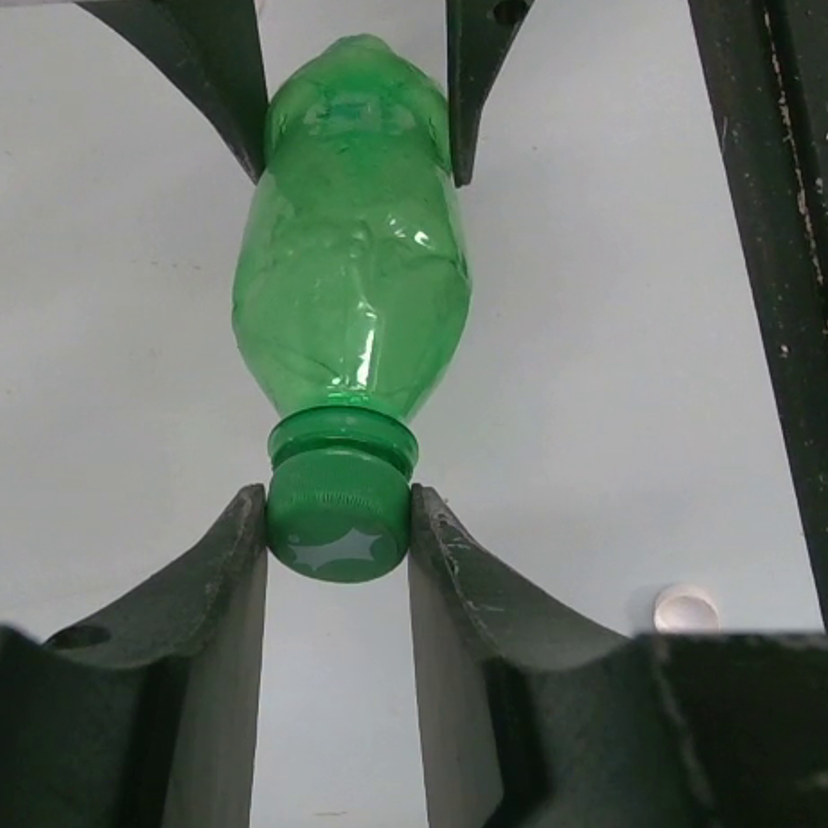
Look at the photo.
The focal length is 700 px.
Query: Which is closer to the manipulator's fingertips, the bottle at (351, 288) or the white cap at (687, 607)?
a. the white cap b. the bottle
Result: b
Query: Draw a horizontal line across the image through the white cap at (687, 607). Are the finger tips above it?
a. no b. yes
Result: b
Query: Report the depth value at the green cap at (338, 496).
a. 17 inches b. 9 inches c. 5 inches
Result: c
